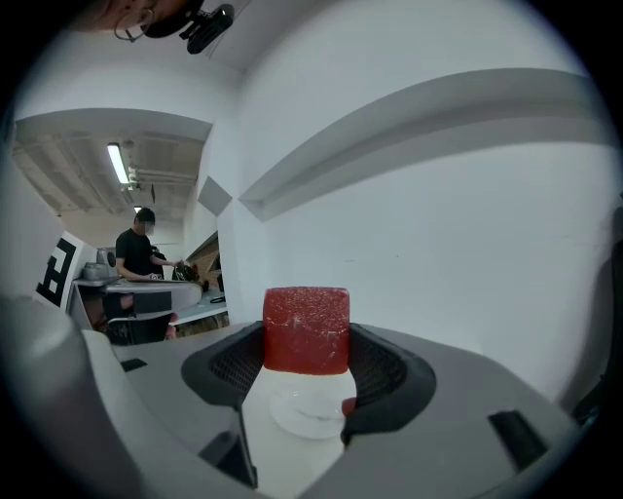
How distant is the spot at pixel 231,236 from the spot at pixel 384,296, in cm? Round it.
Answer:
85
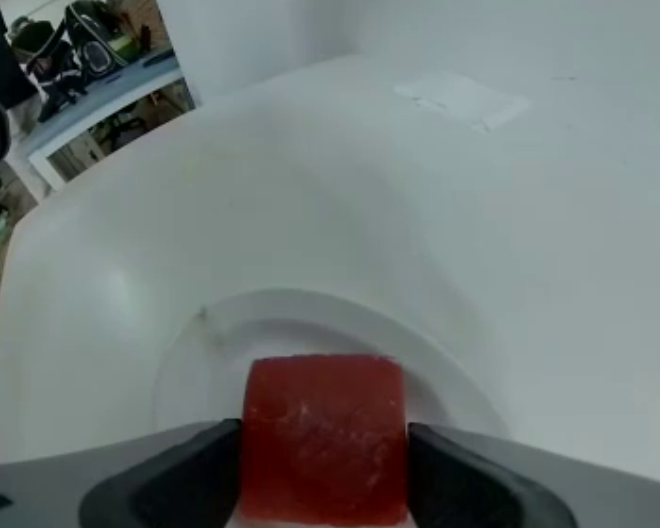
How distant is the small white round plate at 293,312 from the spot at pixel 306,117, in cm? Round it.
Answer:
23
